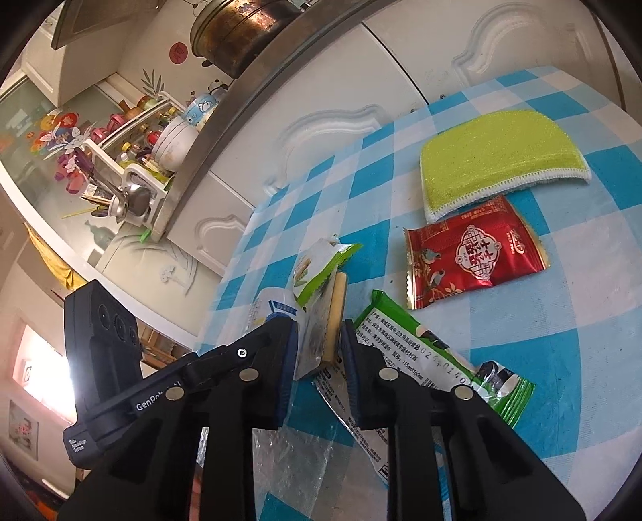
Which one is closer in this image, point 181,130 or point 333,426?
point 333,426

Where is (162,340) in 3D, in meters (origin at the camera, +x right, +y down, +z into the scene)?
(-1.836, 0.852, 2.305)

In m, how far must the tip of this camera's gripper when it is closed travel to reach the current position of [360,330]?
0.023

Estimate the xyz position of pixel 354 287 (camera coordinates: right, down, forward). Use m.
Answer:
(0.023, 0.016, 0.180)

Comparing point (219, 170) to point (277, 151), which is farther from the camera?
point (219, 170)

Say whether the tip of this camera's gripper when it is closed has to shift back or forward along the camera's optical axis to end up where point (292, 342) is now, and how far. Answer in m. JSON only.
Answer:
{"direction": "back", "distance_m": 0.027}

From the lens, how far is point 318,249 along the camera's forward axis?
174 millimetres

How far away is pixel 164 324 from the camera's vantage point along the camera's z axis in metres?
0.691

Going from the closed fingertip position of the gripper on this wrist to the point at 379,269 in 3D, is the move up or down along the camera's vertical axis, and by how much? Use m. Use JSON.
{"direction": "up", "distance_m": 0.034}

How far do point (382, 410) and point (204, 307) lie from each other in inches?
36.31

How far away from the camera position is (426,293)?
0.414 ft

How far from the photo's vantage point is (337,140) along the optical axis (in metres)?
0.366

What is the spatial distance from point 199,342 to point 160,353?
2620 millimetres

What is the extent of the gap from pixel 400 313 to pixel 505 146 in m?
0.134

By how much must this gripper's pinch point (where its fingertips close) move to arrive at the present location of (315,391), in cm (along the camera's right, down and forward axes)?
(-0.6, 4.6, 1.7)

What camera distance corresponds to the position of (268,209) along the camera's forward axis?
45.6 centimetres

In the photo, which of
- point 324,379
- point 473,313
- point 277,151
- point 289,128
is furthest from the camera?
point 277,151

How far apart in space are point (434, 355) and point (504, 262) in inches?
2.27

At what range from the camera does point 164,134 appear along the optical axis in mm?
420

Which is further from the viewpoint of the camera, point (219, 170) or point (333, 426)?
point (219, 170)

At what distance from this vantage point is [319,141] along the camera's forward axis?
37.4cm

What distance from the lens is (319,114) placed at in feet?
1.095

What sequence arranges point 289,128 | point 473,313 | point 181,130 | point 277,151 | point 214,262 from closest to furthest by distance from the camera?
point 473,313, point 289,128, point 277,151, point 181,130, point 214,262

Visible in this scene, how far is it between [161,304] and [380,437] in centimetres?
87.6

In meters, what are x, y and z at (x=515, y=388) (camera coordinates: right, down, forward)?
(0.079, 0.050, 0.069)

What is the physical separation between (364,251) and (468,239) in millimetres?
93

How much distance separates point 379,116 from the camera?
0.316 metres
